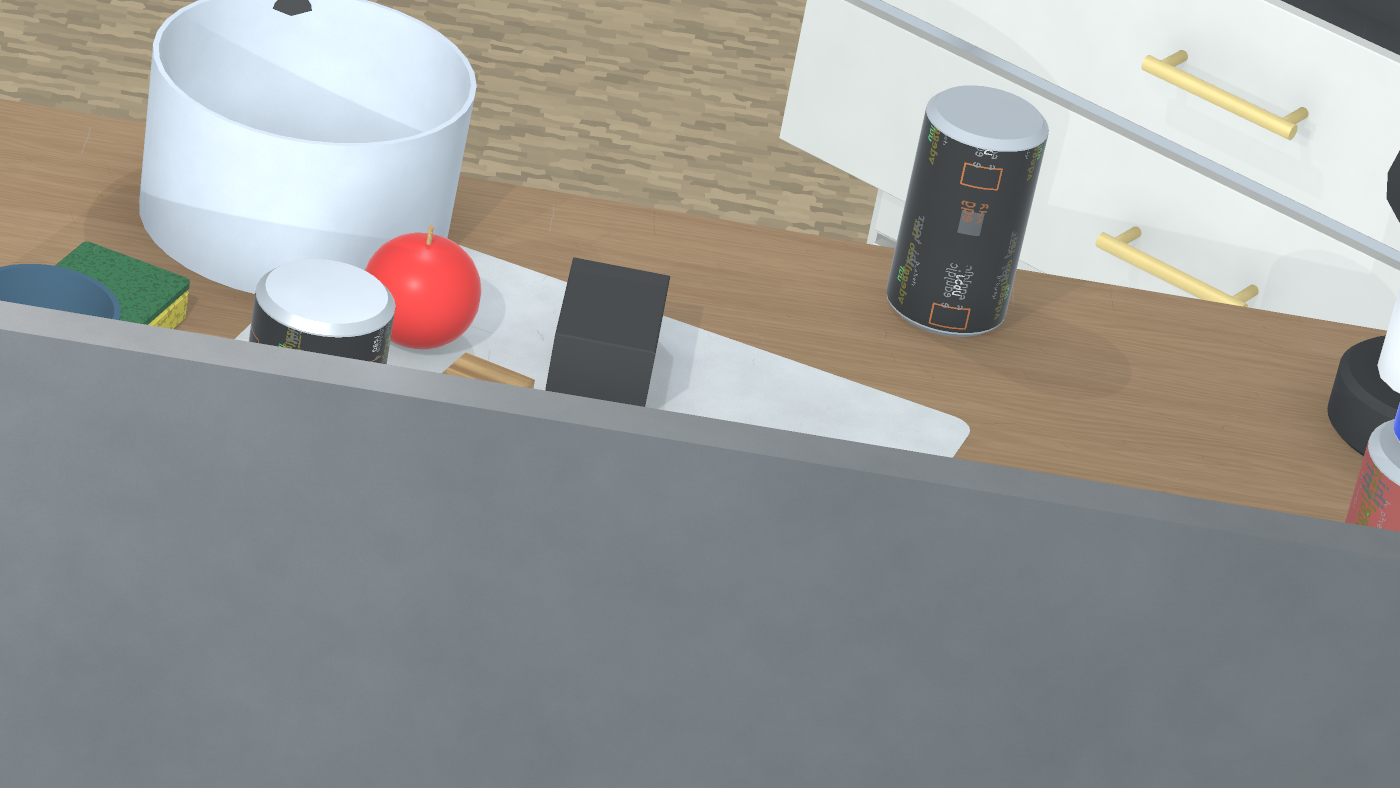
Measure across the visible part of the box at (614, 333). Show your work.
Actual size ~ 5.1 cm
Edge pixels: (558, 323), (657, 342)
Size in pixels = sqrt((657 - 558)**2 + (342 - 323)**2) = 101 px
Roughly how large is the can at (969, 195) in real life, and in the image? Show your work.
Actual size ~ 13.4 cm
Edge pixels: (937, 333), (994, 88)
Size in pixels = sqrt((994 - 937)**2 + (333 - 88)**2) = 252 px
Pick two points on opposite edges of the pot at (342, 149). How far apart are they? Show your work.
Actual size ~ 16.4 cm
Edge pixels: (145, 132), (461, 160)
Size in pixels = sqrt((461 - 145)**2 + (160 - 132)**2) = 317 px
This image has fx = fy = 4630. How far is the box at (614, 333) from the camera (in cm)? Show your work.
Distance = focal length * actual size / size in pixels = 4630 * 5.1 / 101 = 233.8 cm
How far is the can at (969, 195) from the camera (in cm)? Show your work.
Distance = focal length * actual size / size in pixels = 4630 * 13.4 / 252 = 246.2 cm
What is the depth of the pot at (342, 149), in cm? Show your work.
Distance = focal length * actual size / size in pixels = 4630 * 16.4 / 317 = 239.5 cm
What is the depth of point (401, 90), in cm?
250.5
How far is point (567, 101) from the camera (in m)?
4.13
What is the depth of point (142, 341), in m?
1.73
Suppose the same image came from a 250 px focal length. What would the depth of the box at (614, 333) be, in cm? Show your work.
Distance = focal length * actual size / size in pixels = 250 * 5.1 / 101 = 12.6 cm
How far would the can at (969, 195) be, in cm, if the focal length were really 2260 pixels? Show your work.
Distance = focal length * actual size / size in pixels = 2260 * 13.4 / 252 = 120.2 cm
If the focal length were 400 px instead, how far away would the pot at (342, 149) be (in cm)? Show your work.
Distance = focal length * actual size / size in pixels = 400 * 16.4 / 317 = 20.7 cm
